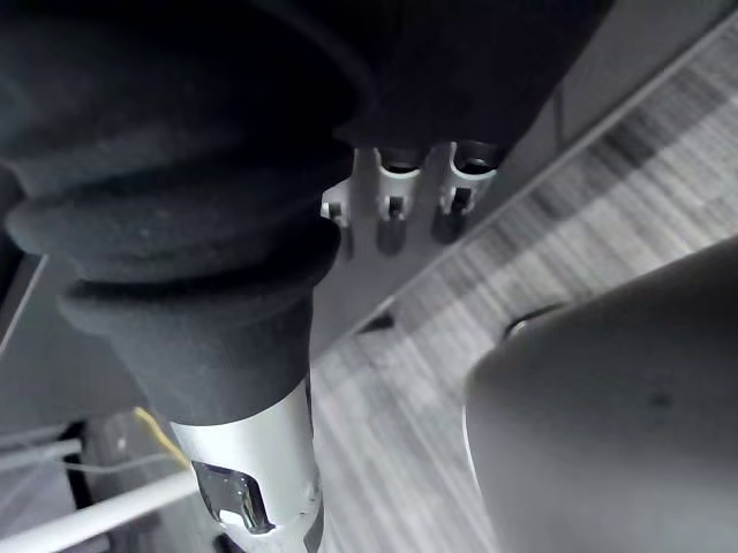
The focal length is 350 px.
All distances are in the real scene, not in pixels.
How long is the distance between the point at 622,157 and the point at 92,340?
690mm

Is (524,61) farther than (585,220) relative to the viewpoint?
No

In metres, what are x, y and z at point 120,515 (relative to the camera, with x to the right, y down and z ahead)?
(-0.531, 0.495, 0.781)

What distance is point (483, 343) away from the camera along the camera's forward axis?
62.9 centimetres

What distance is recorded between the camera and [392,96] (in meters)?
0.071

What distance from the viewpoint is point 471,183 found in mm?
136

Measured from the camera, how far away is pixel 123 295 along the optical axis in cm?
5.2

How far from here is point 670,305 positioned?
0.136m

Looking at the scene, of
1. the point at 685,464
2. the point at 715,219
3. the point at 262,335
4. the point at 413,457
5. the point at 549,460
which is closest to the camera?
the point at 262,335

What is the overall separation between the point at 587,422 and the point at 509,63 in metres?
0.136

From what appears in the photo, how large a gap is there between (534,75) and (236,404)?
95 millimetres

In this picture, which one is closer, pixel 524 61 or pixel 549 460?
pixel 524 61

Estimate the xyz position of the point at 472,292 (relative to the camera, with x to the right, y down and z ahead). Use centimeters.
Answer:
(20.5, 0.0, 64.2)

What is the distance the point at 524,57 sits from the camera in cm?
7.1

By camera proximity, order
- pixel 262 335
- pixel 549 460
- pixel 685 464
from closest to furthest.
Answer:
pixel 262 335 < pixel 685 464 < pixel 549 460

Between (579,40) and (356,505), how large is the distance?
0.836 meters

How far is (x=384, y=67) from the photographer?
0.204 ft

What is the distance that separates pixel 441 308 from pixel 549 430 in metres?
0.521

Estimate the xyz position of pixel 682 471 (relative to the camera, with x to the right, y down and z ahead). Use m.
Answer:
(0.106, 0.059, 0.115)

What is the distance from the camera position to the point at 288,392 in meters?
0.072

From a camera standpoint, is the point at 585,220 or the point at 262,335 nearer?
the point at 262,335

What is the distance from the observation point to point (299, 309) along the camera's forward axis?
0.068 metres

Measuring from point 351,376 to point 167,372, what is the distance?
71.9 cm
